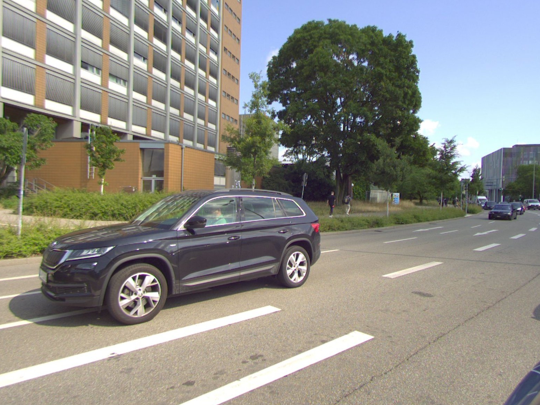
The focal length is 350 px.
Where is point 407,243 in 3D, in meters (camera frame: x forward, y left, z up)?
(12.77, -5.04, -1.42)

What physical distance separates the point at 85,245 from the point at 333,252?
738 centimetres

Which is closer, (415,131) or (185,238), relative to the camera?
(185,238)

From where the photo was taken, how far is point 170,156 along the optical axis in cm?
2538

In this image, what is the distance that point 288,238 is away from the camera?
5.80m

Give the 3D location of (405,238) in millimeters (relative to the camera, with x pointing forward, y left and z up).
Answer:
(14372, -5597, -1422)

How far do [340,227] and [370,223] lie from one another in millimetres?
2808

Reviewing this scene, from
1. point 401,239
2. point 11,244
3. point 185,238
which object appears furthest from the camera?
point 401,239

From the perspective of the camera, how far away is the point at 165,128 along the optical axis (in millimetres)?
43858

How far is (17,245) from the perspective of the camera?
26.4ft

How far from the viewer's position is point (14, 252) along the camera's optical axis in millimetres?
8027

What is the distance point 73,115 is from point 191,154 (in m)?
12.5

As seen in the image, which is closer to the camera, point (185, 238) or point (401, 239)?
point (185, 238)

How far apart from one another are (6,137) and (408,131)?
31.4 metres

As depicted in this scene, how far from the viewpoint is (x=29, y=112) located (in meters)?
27.8

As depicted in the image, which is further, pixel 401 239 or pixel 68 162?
pixel 68 162

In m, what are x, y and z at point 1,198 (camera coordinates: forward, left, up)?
(23.50, 18.51, 0.27)

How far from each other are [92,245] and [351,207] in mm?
31076

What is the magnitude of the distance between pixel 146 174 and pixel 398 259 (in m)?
22.2

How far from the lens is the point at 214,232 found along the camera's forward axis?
16.4 feet

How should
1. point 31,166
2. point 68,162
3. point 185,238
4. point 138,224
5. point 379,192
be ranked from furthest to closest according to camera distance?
point 379,192
point 68,162
point 31,166
point 138,224
point 185,238

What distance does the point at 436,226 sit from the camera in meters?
20.9

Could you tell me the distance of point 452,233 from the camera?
55.6ft
